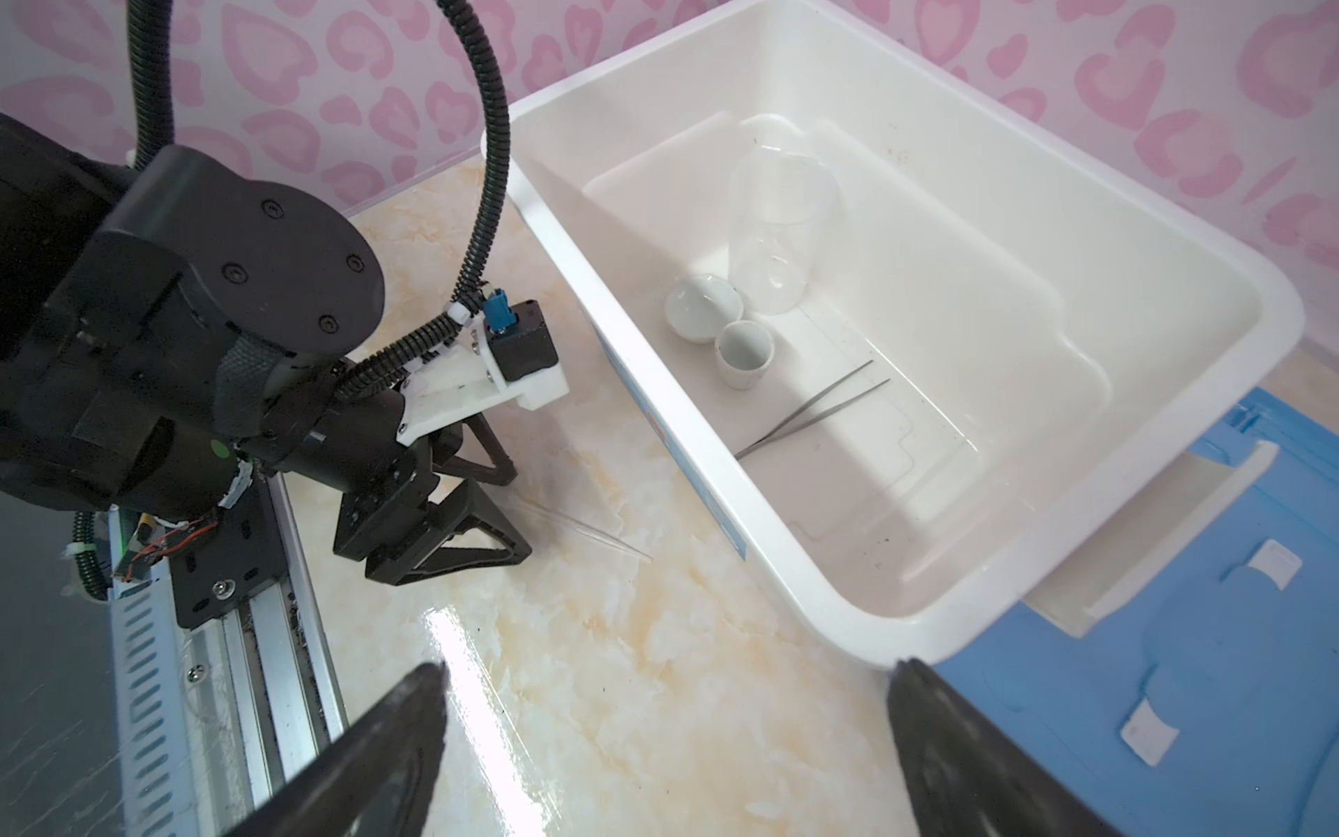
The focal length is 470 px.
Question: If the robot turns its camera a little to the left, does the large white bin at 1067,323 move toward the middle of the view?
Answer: no

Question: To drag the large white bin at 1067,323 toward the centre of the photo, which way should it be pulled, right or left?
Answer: left

